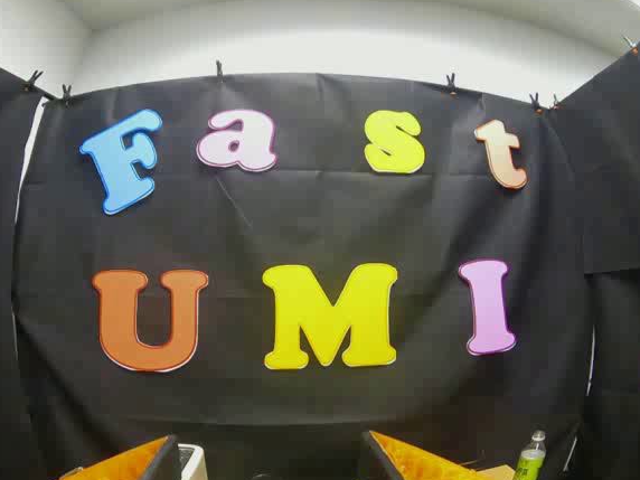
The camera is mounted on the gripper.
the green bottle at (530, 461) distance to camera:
490 millimetres
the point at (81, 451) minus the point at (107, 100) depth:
-301 millimetres
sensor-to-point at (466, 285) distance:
897 millimetres
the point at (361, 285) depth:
875 millimetres
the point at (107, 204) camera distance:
841 millimetres
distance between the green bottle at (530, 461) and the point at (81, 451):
1093 millimetres
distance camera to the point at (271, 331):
815 millimetres
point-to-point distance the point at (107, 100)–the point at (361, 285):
1015 millimetres
